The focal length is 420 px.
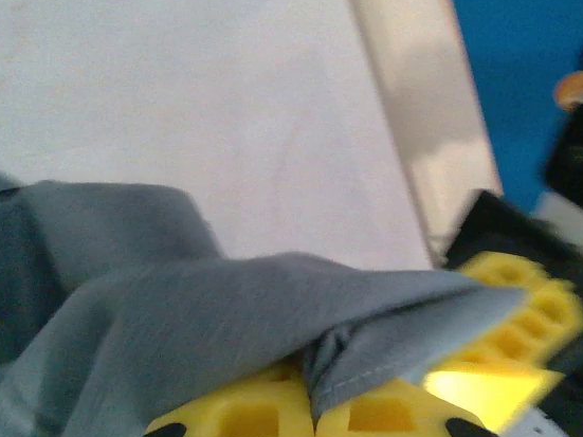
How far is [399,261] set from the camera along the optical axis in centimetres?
62.5

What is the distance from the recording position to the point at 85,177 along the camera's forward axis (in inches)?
12.17

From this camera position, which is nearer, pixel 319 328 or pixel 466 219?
pixel 319 328

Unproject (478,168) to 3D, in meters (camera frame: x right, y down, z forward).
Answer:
(0.305, -0.081, 0.664)

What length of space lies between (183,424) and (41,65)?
317 millimetres

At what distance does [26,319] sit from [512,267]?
254 millimetres

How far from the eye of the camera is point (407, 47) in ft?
2.19

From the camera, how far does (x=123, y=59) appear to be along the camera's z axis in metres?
0.35

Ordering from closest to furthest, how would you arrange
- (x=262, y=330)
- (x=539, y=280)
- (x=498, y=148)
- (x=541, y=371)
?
(x=262, y=330), (x=541, y=371), (x=539, y=280), (x=498, y=148)

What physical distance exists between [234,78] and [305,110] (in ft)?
0.36

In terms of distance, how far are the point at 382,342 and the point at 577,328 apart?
3.89 inches

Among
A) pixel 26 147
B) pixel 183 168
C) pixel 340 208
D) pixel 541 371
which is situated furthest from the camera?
pixel 340 208

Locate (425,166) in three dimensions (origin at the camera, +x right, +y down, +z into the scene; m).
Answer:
(0.235, -0.090, 0.717)

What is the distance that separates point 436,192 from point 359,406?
0.70 m

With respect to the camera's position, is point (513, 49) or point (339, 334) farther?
point (513, 49)

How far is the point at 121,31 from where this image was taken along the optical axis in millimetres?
348

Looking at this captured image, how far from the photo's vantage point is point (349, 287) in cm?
8.2

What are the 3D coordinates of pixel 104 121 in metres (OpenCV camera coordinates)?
(-0.144, -0.075, 0.326)

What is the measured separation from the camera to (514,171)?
0.63m

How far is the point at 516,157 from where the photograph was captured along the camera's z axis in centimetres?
62.3

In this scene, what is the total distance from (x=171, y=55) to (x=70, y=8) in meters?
0.09

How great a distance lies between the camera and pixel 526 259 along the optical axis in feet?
0.52

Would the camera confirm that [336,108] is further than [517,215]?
Yes
